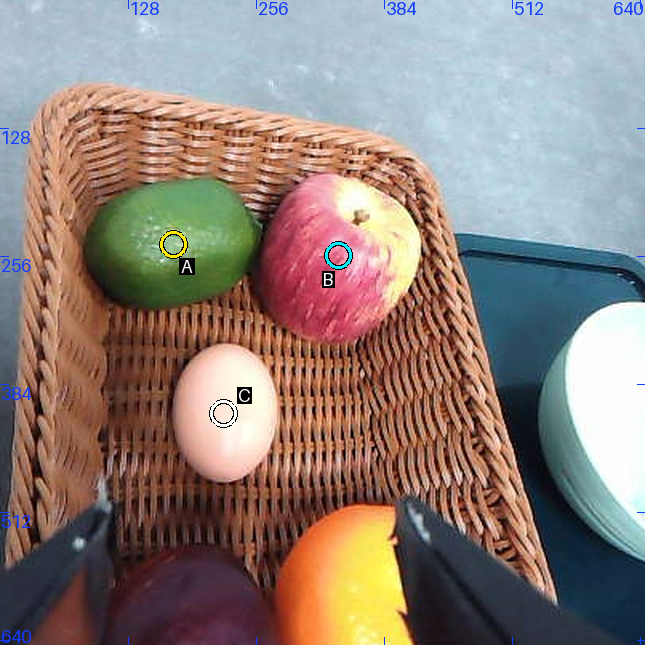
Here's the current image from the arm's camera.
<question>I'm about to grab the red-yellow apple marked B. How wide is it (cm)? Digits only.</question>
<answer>6.9</answer>
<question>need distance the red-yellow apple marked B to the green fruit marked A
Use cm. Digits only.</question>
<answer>7.0</answer>
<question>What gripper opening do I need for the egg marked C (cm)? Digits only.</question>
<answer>4.4</answer>
